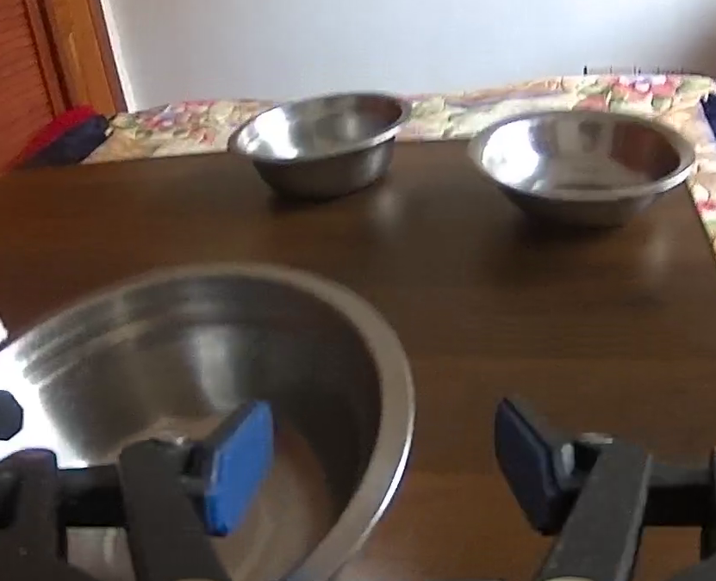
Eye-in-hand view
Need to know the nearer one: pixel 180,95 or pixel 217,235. Pixel 217,235.
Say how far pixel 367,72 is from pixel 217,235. About 1.93 m.
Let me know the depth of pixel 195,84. About 2.38 m.
